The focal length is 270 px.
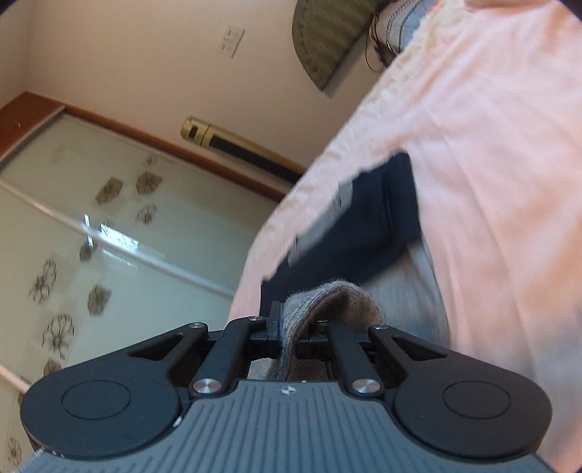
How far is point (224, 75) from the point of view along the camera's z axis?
118.2 cm

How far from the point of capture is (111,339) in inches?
33.09

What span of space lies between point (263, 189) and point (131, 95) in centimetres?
106.9

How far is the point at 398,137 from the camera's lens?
353 millimetres

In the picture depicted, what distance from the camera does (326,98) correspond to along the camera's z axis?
1220 millimetres

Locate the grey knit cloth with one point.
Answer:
(327, 302)

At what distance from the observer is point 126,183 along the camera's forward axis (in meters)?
1.28

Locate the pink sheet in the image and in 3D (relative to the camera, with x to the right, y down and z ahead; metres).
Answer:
(491, 145), at (0.182, -0.089, 0.181)

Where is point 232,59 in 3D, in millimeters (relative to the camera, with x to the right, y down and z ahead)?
(-275, -927, 1114)

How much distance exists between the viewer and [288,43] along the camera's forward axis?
1.03 metres

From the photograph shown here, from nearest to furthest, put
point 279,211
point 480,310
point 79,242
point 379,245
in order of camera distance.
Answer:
point 480,310
point 379,245
point 279,211
point 79,242

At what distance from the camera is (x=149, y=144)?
1491mm

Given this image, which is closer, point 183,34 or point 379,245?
point 379,245

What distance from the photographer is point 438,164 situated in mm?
250

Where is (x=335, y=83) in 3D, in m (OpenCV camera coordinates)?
(0.234, -0.790, 1.152)

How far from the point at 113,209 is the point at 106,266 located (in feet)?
1.10

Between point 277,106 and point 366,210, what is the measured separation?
1.17 m

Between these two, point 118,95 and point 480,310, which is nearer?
point 480,310

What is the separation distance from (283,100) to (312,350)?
139.8 cm
